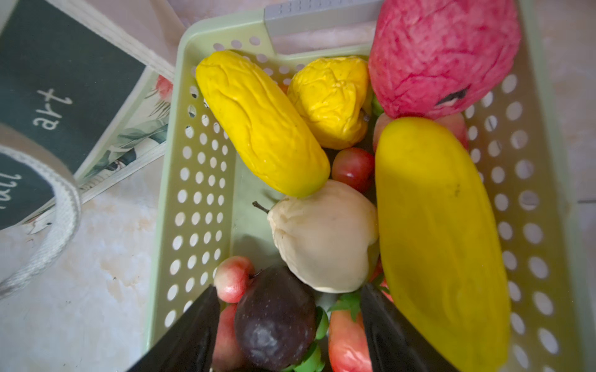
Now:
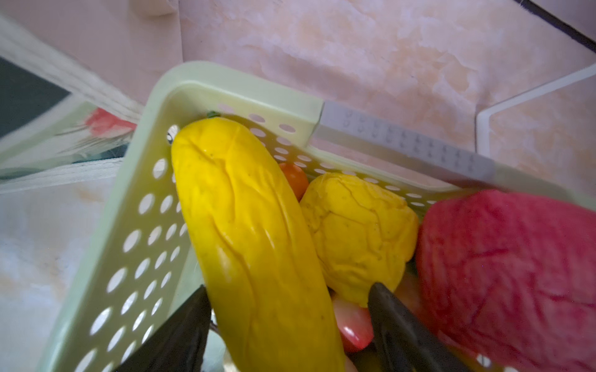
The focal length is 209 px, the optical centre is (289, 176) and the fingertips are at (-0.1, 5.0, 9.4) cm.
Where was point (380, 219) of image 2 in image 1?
[333, 71]
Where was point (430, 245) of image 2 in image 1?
[372, 66]
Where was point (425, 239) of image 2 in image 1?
[370, 67]
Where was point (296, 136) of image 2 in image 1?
[264, 46]
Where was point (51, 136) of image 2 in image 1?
[143, 99]
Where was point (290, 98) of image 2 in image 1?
[246, 15]
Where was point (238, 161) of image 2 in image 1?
[226, 61]
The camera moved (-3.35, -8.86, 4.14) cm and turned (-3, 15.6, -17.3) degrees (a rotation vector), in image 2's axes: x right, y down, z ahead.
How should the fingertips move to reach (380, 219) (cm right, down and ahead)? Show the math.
Match in image 1: (333, 71)
Lens distortion: small
With the camera's turn undone = (333, 71) rotated by (3, -15.6, 17.3) degrees = (307, 71)
Parallax in y = 71 − 219 = -148 px
Pixels from centre = 71 − 176 = -105 px
Depth = (focal length × move down − pixels from centre × move ahead) ÷ parallax = (209 × (-8.86) − (-105) × 4.14) ÷ (-148) = (-1851.74 − (-434.7)) ÷ (-148) = -1417.04 ÷ (-148) = 9.6 cm
Right of the camera ≈ 4.2 cm
Down from the camera ≈ 1.8 cm
Offset = (right, down, depth) − fingertips = (4.2, 1.8, 9.6) − (-0.1, 5.0, 9.4) = (4.3, -3.2, 0.2) cm
Between the fingers? no
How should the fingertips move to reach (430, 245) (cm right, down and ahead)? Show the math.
Match in image 1: (372, 66)
Lens distortion: small, but non-square pixels can throw off triangulation
Depth ≈ 9.7 cm
Right of the camera ≈ 6.6 cm
Down from the camera ≈ 3.0 cm
Offset = (right, down, depth) − fingertips = (6.6, 3.0, 9.7) − (-0.1, 5.0, 9.4) = (6.7, -2.0, 0.3) cm
Between the fingers? no
